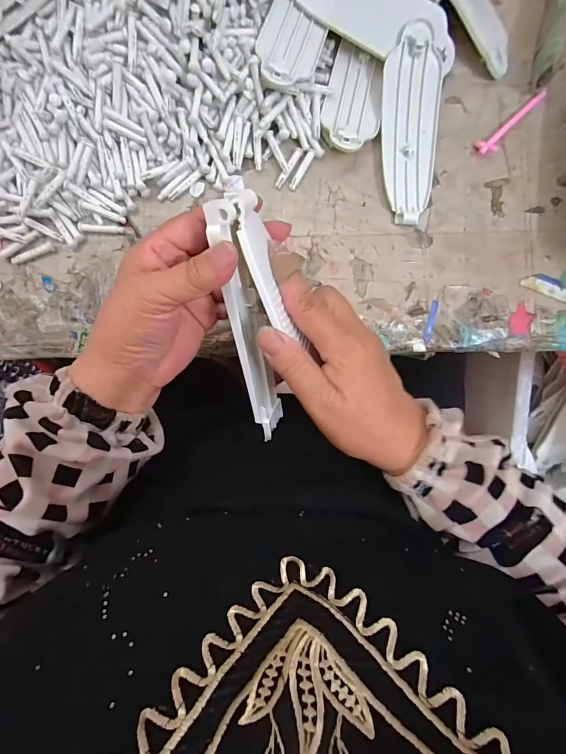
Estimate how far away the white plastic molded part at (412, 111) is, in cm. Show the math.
Opposite edges: (417, 21), (402, 226)
Physical size ≈ 17.8 cm
Size in the image = √((417 - 402)² + (226 - 21)²) = 206 px
Focal length ≈ 380 px
Depth = focal length · physical size / size in the image = 380 · 17.8 / 206 = 32.8 cm
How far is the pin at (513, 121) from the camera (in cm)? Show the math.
Opposite edges: (475, 151), (546, 93)
Physical size ≈ 8.3 cm
Size in the image = √((546 - 475)² + (151 - 93)²) = 92 px
Depth = focal length · physical size / size in the image = 380 · 8.3 / 92 = 34.3 cm
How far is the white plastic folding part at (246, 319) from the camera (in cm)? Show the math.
Opposite edges: (209, 200), (270, 439)
Physical size ≈ 16.9 cm
Size in the image = √((270 - 209)² + (439 - 200)²) = 247 px
Depth = focal length · physical size / size in the image = 380 · 16.9 / 247 = 26.0 cm
